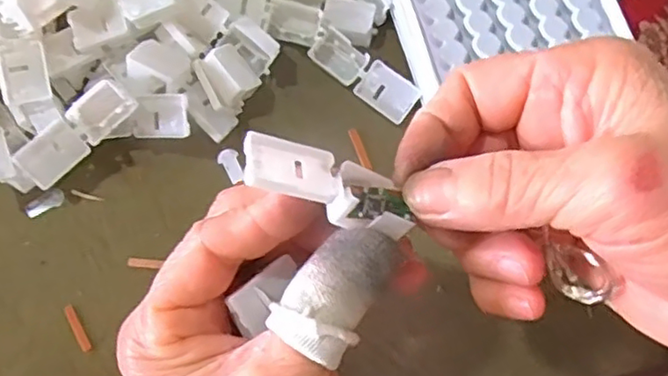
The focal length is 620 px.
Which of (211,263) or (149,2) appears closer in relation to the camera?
(211,263)

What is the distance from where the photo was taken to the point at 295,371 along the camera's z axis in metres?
0.18

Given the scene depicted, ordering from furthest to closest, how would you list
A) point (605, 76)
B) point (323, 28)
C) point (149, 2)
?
1. point (323, 28)
2. point (149, 2)
3. point (605, 76)

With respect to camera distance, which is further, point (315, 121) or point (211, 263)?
point (315, 121)

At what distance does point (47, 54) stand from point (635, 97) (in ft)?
0.80

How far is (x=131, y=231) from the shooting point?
28.0 cm

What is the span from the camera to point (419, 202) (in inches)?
7.16

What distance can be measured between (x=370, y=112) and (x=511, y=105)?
0.12m

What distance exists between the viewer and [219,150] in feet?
0.96

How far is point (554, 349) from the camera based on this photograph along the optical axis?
271 millimetres

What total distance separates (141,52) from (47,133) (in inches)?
2.13

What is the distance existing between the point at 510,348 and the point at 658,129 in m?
0.15

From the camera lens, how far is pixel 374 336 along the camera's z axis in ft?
0.89

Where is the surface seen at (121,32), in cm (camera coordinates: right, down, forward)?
(-9.6, -7.1, 28.1)

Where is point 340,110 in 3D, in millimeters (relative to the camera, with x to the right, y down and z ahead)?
(3, -37, 298)

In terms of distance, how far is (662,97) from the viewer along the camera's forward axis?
159 millimetres

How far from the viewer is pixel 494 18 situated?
0.28m

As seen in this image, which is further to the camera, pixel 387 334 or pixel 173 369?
pixel 387 334

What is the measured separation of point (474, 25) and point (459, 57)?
0.67 inches

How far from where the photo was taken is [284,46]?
0.30m

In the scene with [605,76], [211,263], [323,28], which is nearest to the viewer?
[605,76]

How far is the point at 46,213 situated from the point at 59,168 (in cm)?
2.3

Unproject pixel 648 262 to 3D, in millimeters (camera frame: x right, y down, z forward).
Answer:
(76, 18, 151)
